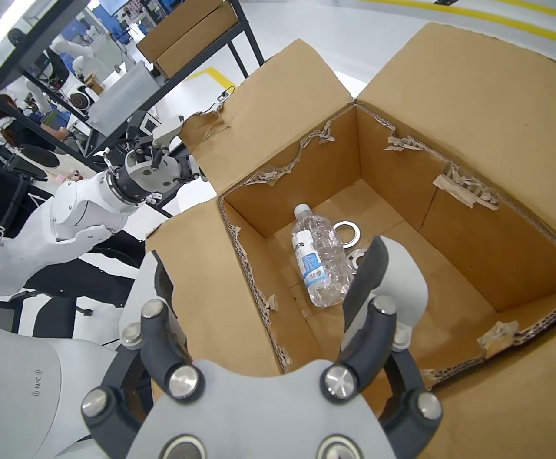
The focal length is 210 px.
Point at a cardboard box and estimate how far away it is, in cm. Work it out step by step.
Position in the image: (190, 13)
Edges: (170, 13), (186, 32)
Apparent span = √((186 − 170)² + (32 − 13)²) = 25 px
Actual span ≈ 6.9 cm
Depth = focal length × actual span ÷ apparent span = 210 × 6.9 ÷ 25 = 58.0 cm
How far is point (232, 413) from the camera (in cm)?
5.4
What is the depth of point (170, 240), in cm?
28.8
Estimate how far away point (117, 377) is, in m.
0.069
